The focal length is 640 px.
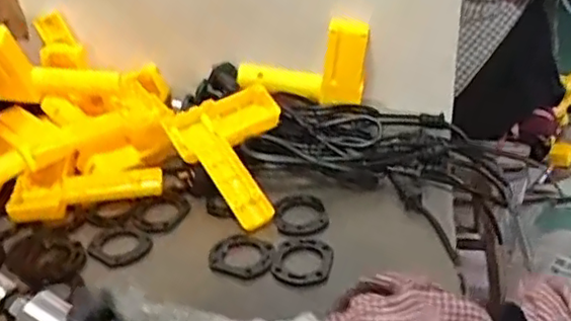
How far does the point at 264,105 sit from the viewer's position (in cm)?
67.9

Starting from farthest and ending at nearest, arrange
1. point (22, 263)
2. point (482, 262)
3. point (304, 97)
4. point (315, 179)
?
point (482, 262) > point (304, 97) > point (315, 179) > point (22, 263)

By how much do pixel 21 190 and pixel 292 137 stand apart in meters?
0.28

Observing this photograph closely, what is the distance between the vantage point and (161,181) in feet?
2.10

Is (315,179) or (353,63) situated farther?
(353,63)

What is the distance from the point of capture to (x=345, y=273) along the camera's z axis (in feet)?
2.50

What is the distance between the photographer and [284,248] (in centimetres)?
56.7

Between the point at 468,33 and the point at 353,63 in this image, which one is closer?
the point at 353,63

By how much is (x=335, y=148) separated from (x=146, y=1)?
396mm

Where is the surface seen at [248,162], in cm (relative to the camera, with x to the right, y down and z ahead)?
(-3.7, 0.2, 63.6)

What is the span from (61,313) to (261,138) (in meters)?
0.30

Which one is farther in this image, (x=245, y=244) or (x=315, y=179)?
(x=315, y=179)

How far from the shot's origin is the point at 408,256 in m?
0.73

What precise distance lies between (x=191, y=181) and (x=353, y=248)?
210mm

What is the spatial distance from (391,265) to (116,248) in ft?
1.05

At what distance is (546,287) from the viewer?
1.290 feet

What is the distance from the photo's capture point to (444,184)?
63.0 cm

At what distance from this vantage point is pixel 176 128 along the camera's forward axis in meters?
0.65

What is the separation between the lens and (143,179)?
2.111ft

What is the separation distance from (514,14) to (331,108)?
61.9cm

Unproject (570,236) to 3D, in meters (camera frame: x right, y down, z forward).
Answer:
(0.728, 0.194, 1.646)

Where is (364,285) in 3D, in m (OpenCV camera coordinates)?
(0.048, 0.075, 0.388)

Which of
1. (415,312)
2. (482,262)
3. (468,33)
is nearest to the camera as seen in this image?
(415,312)
